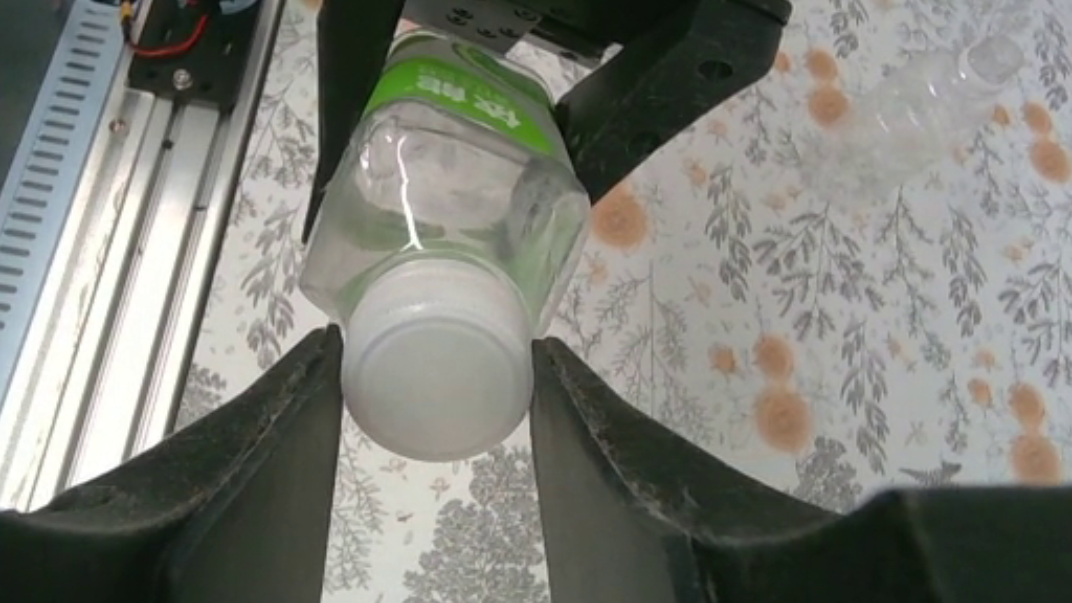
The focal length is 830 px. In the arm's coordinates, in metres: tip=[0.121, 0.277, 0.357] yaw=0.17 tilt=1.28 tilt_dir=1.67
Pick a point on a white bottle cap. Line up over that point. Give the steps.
White bottle cap: at (436, 352)
Where the gripper would land: (434, 353)
Offset right in the picture ≈ -0.002 m
Offset up in the picture ≈ -0.003 m
Picture right, in the arm's axes = (cos(yaw), sin(yaw)) = (cos(0.17), sin(0.17)) = (0.986, 0.169)
Picture up, in the arm's axes = (-sin(yaw), cos(yaw)) = (-0.169, 0.986)
Move = offset right × picture right + offset up × picture up = -0.002 × (0.986, 0.169) + (-0.003) × (-0.169, 0.986) = (-0.001, -0.003) m
Target = tip + move = (0.121, 0.277) + (-0.001, -0.003) = (0.120, 0.274) m
Distance to move = √((-0.001)² + (-0.003)²) = 0.003 m
Lined up before moving (within 0.02 m)? 0.003 < 0.02, so yes
